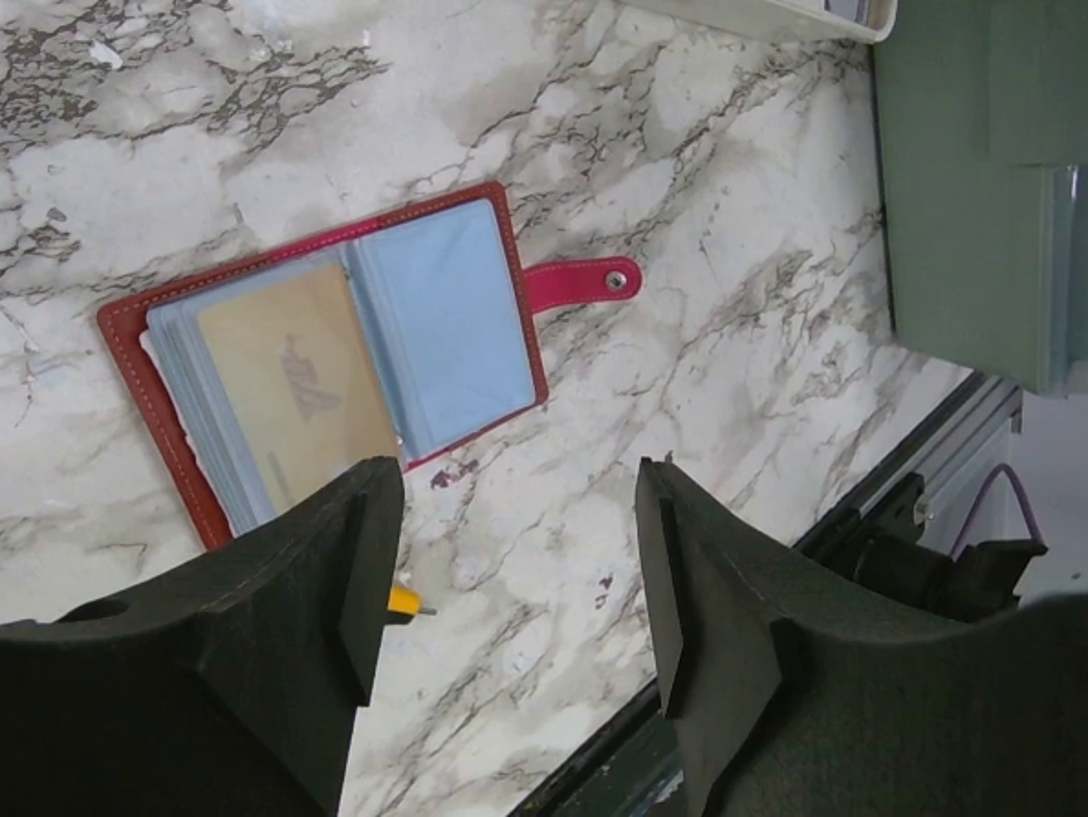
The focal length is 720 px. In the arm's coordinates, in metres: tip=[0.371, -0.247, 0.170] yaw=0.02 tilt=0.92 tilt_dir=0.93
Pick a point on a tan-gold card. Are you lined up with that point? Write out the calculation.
Tan-gold card: at (290, 350)
Where the gripper would land if it went straight down: (285, 379)
Gap right in the picture ≈ 0.002 m
Gap up in the picture ≈ 0.010 m
Picture right, in the arm's axes = (cos(yaw), sin(yaw)) = (cos(0.02), sin(0.02)) = (1.000, 0.020)
Picture up, in the arm's axes = (-sin(yaw), cos(yaw)) = (-0.020, 1.000)
Move = gap right × picture right + gap up × picture up = 0.002 × (1.000, 0.020) + 0.010 × (-0.020, 1.000) = (0.002, 0.010) m
Target = tip + move = (0.371, -0.247) + (0.002, 0.010) = (0.373, -0.237) m
Distance to move = √(0.002² + 0.010²) = 0.010 m
Lined up (within 0.02 m)? 0.010 < 0.02, so yes
